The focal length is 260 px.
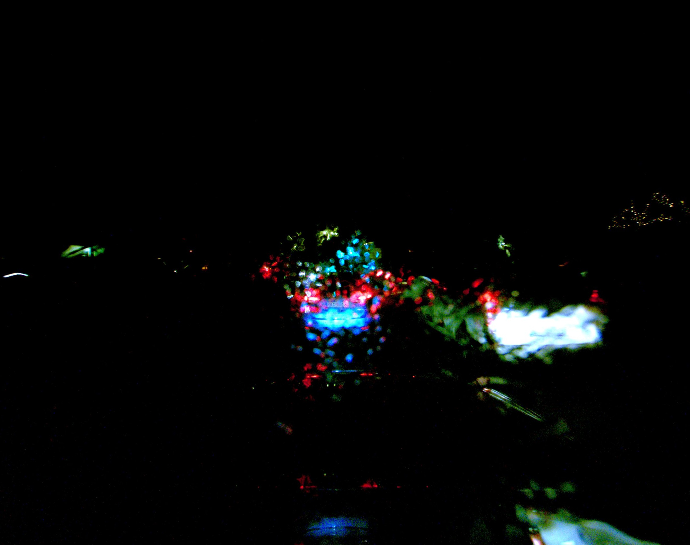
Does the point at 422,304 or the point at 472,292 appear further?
the point at 422,304

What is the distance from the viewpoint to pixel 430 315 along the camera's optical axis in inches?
244

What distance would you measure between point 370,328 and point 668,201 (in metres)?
18.3

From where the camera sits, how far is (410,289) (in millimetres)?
15182

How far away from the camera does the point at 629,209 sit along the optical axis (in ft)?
49.2

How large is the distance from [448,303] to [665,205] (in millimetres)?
16770

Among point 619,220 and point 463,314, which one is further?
point 619,220

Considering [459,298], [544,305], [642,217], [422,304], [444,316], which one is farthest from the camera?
[642,217]

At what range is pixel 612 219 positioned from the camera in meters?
16.0

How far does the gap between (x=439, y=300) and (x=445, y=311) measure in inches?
17.6

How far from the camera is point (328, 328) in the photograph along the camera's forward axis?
5.29m

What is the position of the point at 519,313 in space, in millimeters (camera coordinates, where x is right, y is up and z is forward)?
(2347, -586, 3565)

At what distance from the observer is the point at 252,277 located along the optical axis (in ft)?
98.7

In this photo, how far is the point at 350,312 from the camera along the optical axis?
536cm

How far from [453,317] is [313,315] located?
108 inches

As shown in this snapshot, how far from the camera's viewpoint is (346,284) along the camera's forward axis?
212 inches

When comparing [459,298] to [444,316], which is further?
[444,316]

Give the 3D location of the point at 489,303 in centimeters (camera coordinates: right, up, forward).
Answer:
(200, -46, 369)

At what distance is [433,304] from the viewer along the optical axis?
5.86 meters

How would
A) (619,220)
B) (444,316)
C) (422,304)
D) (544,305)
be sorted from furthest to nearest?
(619,220)
(422,304)
(444,316)
(544,305)

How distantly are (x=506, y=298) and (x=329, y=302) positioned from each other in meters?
3.16

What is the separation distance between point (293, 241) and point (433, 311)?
385 inches

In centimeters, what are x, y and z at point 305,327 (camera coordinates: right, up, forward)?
(-90, -113, 524)
